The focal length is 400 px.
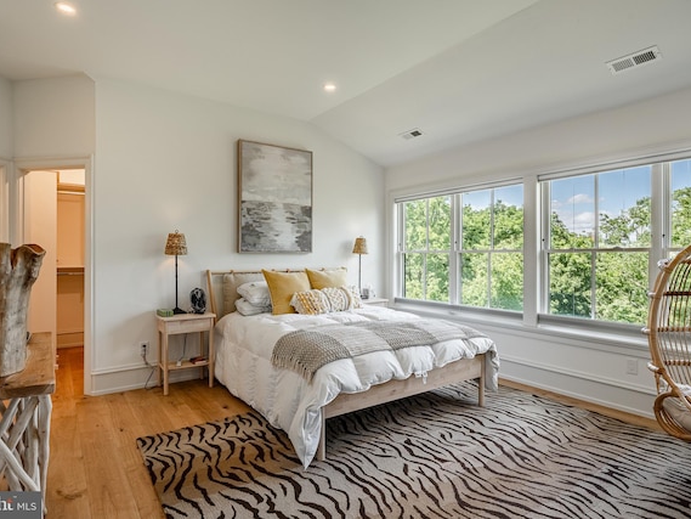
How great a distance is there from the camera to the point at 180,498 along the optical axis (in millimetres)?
2011

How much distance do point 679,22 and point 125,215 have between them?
4.36 m

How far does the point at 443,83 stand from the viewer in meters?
3.52

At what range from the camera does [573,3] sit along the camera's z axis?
2.49m

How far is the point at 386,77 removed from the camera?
3505mm

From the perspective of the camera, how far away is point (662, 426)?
2.02 m

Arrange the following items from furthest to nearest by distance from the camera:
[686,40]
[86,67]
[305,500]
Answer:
[86,67] > [686,40] > [305,500]

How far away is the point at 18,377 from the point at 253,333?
6.00ft

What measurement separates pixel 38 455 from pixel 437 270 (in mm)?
4149

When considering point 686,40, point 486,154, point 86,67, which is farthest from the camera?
point 486,154

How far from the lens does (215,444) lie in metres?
2.59

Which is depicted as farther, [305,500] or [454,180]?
[454,180]

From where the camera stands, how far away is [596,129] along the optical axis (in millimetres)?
3401

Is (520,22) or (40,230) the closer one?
(520,22)

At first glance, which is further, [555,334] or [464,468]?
[555,334]

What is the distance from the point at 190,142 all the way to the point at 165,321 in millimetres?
1762

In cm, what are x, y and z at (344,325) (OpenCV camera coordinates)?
(-1, 52, 317)

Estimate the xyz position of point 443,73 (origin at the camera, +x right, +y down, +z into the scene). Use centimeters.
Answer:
(84, -159, 340)

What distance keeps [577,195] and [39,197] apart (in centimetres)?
564

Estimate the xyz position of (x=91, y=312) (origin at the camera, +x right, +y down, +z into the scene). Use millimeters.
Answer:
(-2224, 468, 3480)

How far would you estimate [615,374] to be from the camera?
10.6ft

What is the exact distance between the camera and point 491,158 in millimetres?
4197

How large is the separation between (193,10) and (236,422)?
2834 mm
